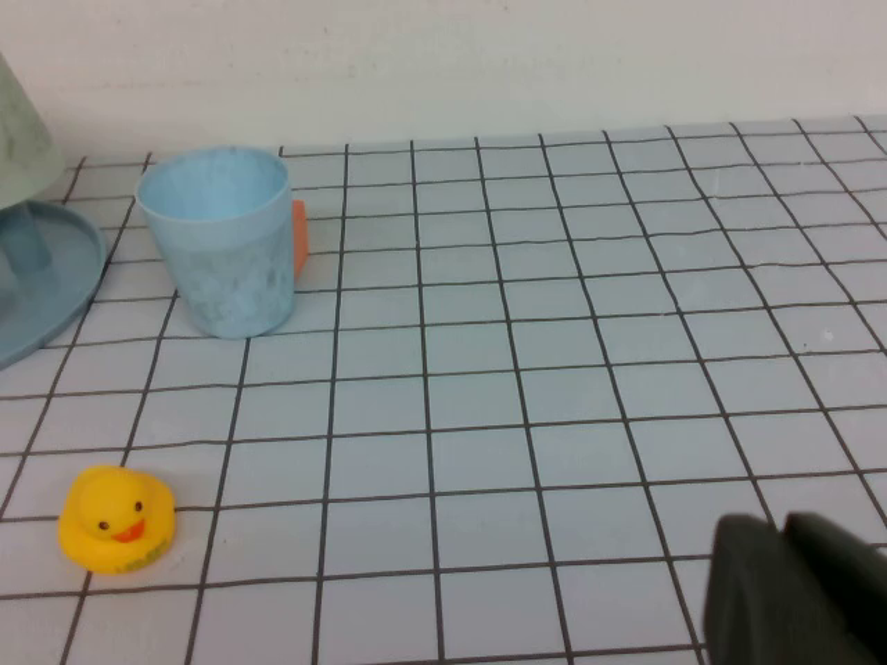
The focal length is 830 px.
What's the depth of the yellow duck in this frame? (in centimeters)
32
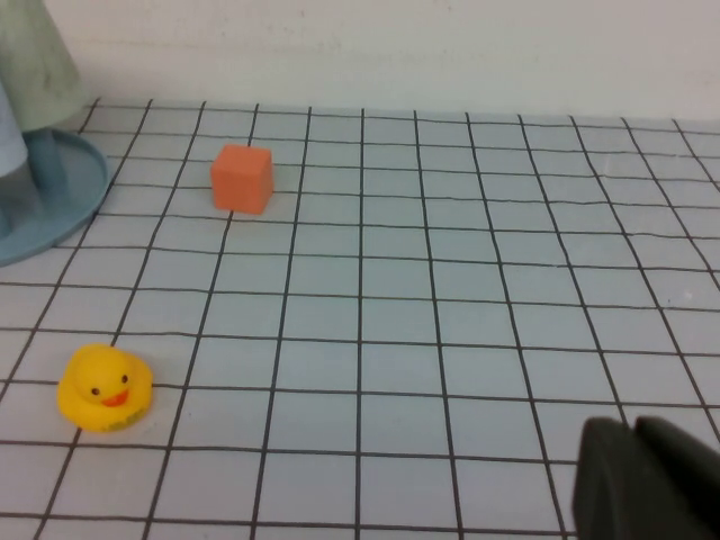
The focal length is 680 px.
What's the depth of the small orange block in this frame? (in centimeters)
46
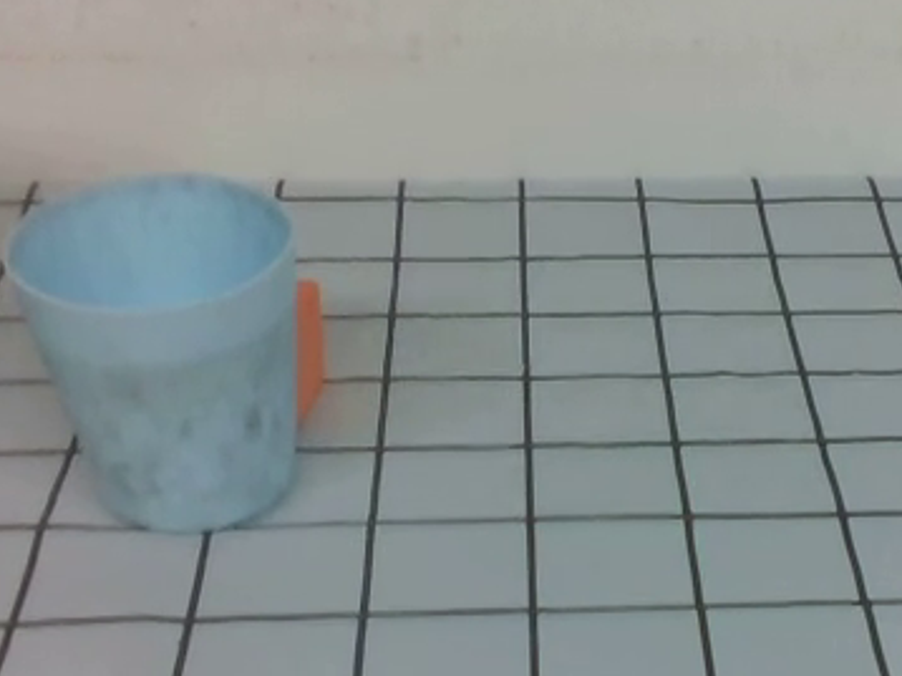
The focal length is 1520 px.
What's the depth of the cup at pixel (152, 278) in this frame? (in centimeters)
45
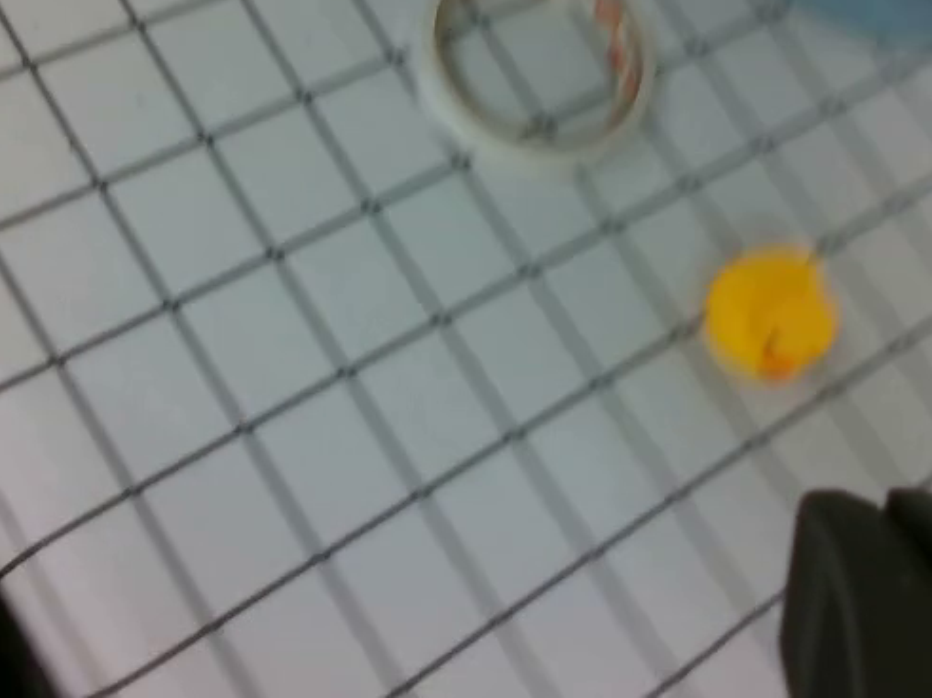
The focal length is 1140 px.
What's the depth of the yellow duck in this frame? (in centimeters)
40
